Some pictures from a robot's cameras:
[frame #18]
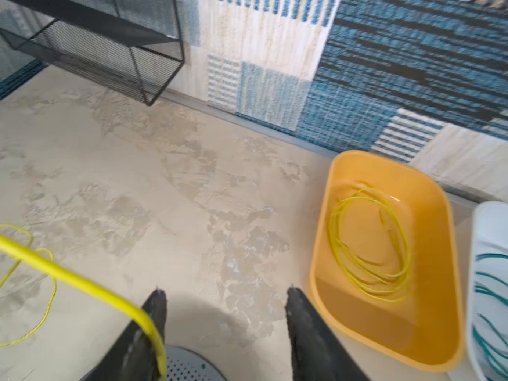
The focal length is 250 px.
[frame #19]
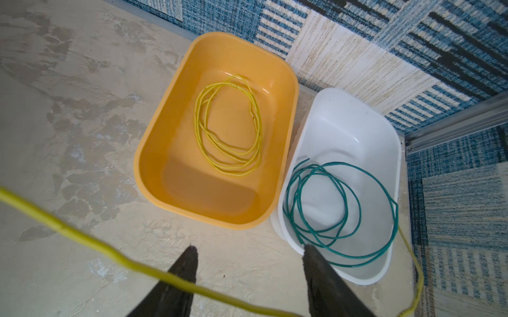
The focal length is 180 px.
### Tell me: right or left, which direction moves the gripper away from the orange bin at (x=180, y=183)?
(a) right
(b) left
(a)

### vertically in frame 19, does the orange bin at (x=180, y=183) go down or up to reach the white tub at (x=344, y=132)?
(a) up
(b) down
(a)

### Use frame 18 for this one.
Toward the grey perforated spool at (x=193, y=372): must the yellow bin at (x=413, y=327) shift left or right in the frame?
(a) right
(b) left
(b)

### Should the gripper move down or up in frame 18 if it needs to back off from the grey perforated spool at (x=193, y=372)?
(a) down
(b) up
(b)

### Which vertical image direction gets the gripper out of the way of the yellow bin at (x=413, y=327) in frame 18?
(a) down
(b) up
(b)

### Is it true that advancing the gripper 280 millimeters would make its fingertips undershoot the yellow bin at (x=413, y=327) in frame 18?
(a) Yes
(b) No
(b)

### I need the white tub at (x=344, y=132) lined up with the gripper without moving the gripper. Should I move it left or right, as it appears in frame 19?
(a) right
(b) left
(b)

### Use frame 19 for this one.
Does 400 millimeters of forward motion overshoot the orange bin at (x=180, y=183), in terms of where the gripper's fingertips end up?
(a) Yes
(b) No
(a)

